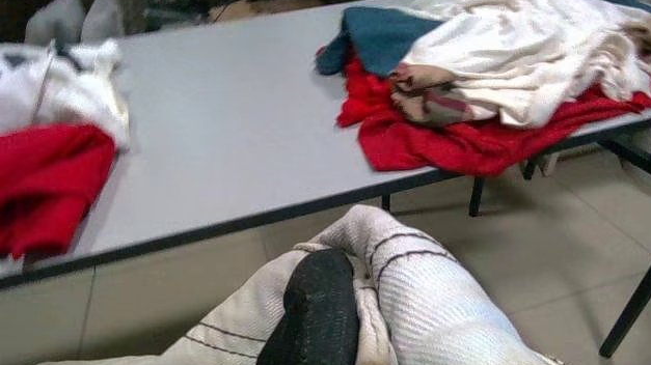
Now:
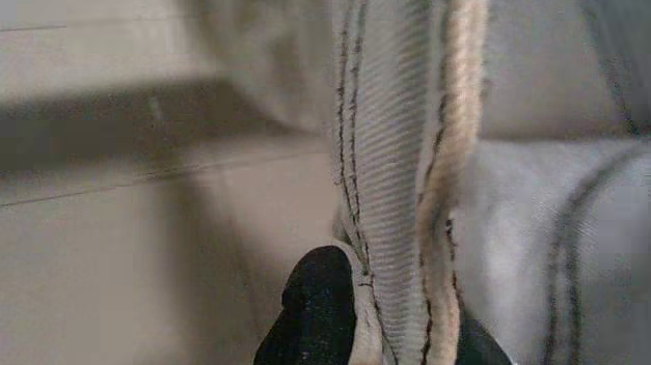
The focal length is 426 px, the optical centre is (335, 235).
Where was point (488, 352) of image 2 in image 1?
on the gripper
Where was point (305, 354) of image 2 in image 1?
on the gripper
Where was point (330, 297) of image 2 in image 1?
on the gripper
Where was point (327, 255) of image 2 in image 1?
on the gripper
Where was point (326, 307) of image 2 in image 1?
on the gripper
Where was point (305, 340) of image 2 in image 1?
on the gripper
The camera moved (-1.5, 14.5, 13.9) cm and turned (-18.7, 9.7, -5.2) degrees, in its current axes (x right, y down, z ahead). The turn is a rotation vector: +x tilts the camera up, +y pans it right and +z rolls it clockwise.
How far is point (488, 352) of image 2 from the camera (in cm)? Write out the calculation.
In image 1: it moves with the camera, so can't triangulate
Depth ≈ 5.8 cm
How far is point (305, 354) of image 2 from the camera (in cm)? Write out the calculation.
In image 1: it moves with the camera, so can't triangulate
Depth ≈ 6.1 cm
